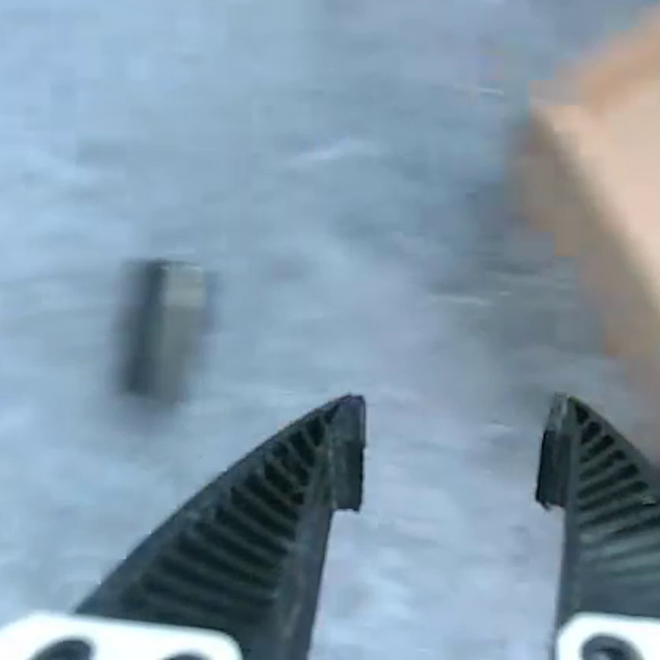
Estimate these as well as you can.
Does a 4 cm opening suffice to grasp the sleeve across its width? -> yes
I need the length of the sleeve. -> 3.5 cm
